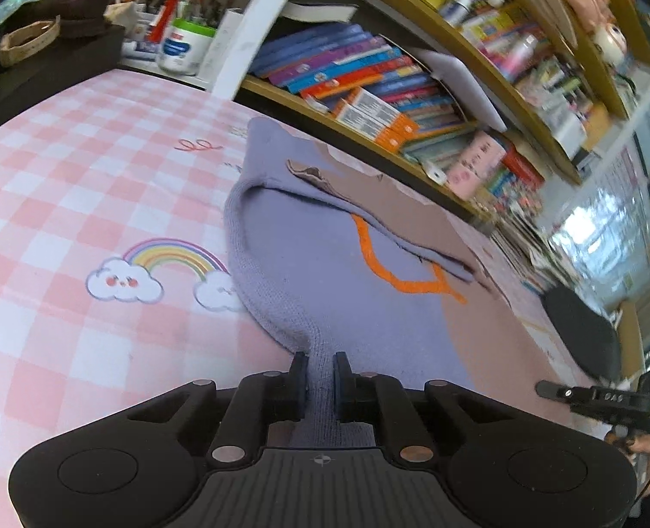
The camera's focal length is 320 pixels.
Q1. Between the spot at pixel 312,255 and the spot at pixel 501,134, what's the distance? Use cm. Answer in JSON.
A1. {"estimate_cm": 80.3}

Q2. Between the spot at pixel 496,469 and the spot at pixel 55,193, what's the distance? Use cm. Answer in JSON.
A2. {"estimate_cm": 25.2}

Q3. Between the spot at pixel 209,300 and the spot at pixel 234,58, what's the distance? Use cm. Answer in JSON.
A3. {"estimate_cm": 43.8}

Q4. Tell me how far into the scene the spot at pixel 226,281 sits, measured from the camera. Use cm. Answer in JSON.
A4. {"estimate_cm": 18.5}

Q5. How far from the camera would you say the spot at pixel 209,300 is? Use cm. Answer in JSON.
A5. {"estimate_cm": 16.8}

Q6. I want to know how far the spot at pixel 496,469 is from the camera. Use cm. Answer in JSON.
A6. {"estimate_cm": 4.7}

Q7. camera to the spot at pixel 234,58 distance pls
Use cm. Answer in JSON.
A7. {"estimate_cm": 42.1}

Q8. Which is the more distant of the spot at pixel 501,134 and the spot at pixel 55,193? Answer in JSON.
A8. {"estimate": "spot at pixel 501,134"}

